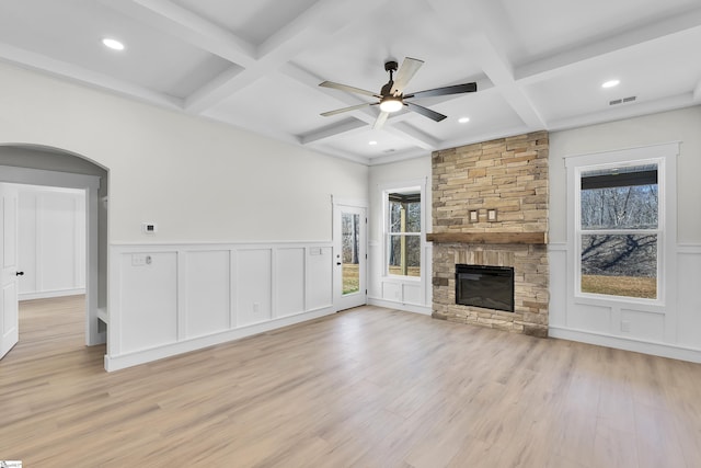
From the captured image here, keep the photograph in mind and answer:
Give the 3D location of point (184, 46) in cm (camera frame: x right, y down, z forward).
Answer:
(-144, -163, 278)

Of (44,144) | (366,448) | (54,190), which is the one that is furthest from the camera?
(54,190)

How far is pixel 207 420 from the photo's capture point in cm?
246

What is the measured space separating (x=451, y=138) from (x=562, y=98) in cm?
174

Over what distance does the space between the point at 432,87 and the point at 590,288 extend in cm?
352

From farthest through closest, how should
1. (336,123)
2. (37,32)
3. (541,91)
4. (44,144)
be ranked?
(336,123) → (541,91) → (44,144) → (37,32)

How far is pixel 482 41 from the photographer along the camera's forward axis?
7.91ft

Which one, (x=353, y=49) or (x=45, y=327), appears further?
(x=45, y=327)

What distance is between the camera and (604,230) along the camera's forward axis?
13.9 ft

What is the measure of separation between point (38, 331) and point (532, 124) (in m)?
7.61

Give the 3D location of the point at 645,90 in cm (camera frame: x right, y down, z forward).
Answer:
(322, -157, 348)

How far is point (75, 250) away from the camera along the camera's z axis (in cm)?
767

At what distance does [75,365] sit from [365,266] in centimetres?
461

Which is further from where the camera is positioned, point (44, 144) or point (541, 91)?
point (541, 91)

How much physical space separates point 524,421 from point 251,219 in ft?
12.8

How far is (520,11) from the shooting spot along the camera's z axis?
2.32 m

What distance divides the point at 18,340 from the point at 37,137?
300 centimetres

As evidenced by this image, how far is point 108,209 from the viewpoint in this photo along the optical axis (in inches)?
134

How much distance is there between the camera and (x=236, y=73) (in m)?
3.01

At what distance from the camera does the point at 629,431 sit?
7.66 feet

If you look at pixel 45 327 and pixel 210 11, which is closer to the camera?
pixel 210 11

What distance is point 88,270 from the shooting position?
414 cm

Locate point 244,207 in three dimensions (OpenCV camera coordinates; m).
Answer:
(-1.52, -0.38, 4.58)
